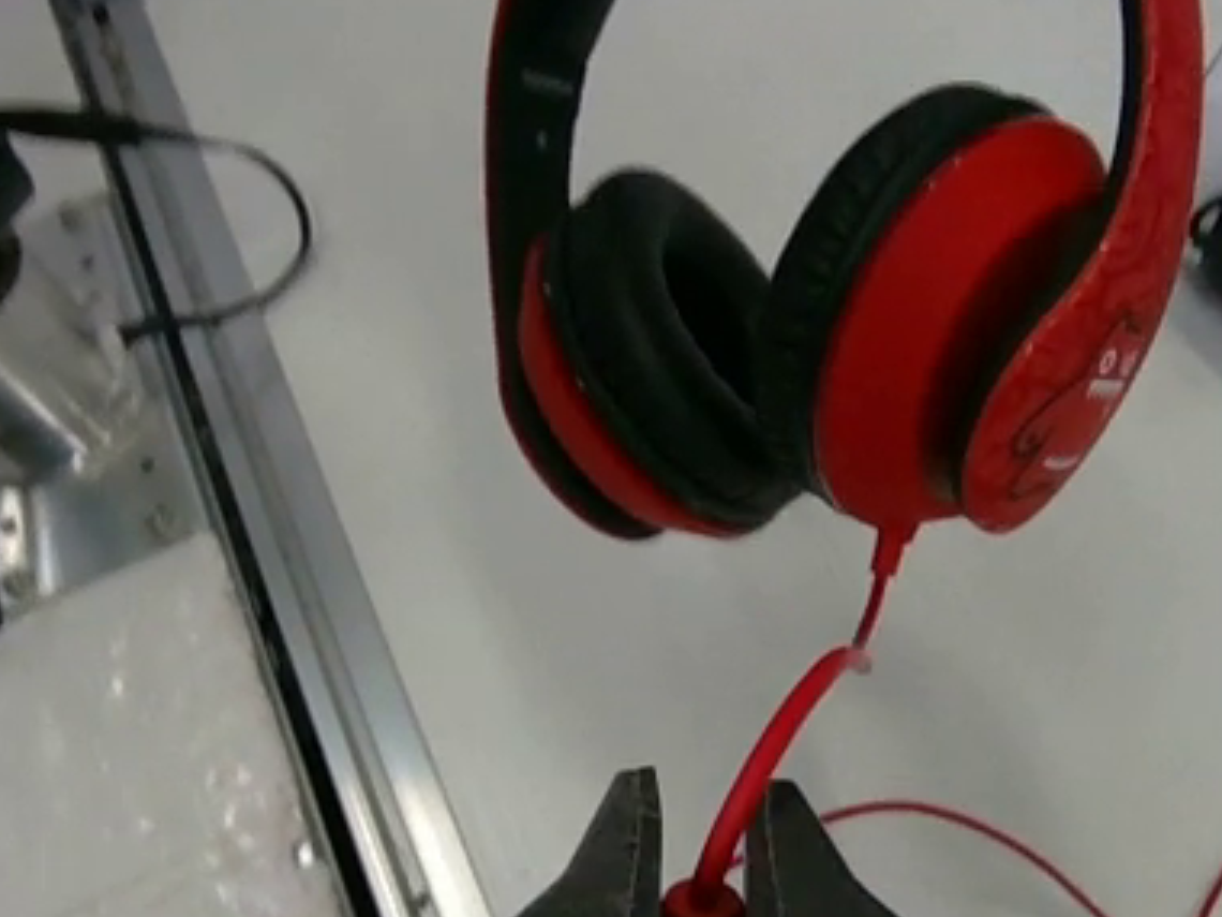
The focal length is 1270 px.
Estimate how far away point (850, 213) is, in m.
0.219
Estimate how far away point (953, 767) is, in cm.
43.8
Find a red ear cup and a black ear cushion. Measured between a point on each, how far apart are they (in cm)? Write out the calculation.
Red ear cup: at (943, 220), depth ≈ 21.4 cm
Black ear cushion: at (930, 130), depth ≈ 21.9 cm
Offset across the image ≈ 1.7 cm
Depth offset = 21.9 - 21.4 = 0.5 cm
Straight-line distance = √(offset across the image² + depth offset²) = √(1.7² + 0.5²) = 1.8 cm
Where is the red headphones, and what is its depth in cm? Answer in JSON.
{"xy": [950, 329], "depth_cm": 22.0}
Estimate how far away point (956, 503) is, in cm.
24.4
